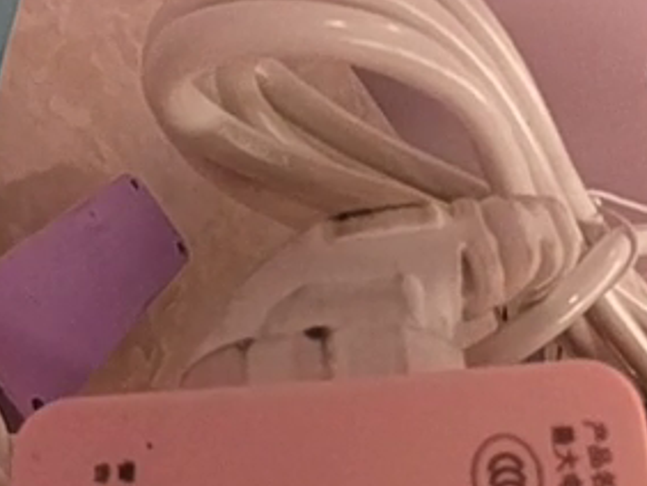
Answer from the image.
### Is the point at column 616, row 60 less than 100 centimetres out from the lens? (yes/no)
Yes.

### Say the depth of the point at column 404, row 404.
Close to 7.1 centimetres.

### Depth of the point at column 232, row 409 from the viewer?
Its depth is about 7.0 centimetres.

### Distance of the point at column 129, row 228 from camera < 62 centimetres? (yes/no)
Yes.

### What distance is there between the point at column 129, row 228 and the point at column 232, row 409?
It's about 26.1 centimetres.

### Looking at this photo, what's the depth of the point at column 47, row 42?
I'd estimate 39.5 centimetres.

